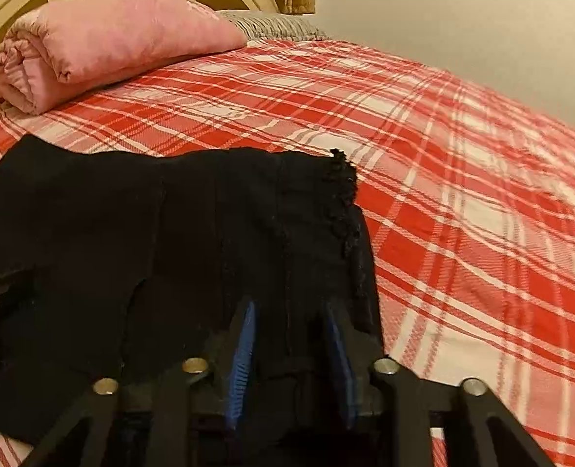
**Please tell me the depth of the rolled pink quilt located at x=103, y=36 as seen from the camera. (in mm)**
approximately 362 mm

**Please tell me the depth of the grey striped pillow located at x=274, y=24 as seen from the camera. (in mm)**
approximately 911 mm

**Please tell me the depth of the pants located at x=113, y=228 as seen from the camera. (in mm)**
approximately 143 mm

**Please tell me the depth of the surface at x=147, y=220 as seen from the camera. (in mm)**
approximately 146 mm

